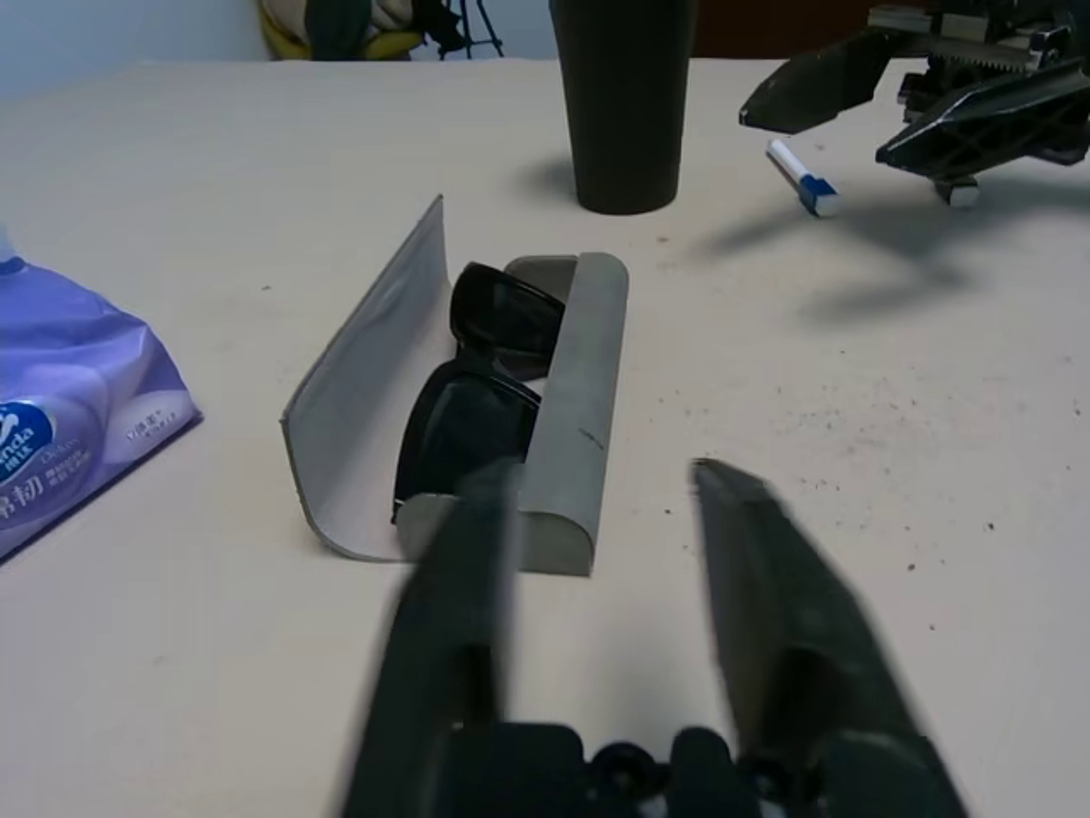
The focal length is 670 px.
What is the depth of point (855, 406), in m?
0.231
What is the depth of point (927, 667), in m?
0.156
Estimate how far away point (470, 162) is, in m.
0.475
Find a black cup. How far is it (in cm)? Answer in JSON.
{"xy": [625, 50], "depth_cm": 31.9}
